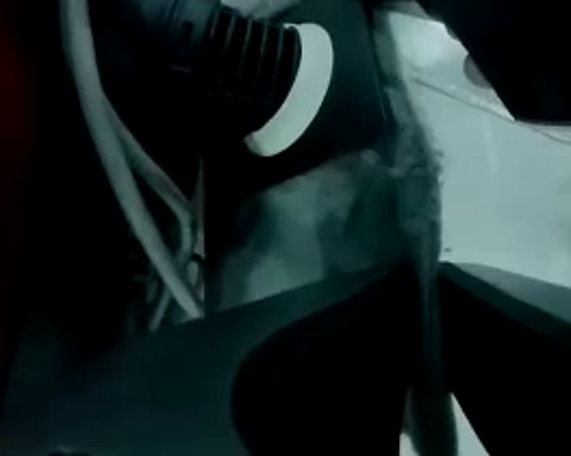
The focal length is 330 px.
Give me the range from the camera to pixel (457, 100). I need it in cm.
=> Roughly 28.2 cm.
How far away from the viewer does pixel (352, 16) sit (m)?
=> Roughly 0.115 m.
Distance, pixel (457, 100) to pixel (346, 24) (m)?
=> Roughly 0.224 m.
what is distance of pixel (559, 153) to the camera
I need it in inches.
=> Roughly 12.3 in.
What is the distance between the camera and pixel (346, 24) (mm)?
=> Roughly 118 mm.
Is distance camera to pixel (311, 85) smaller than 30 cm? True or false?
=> True.
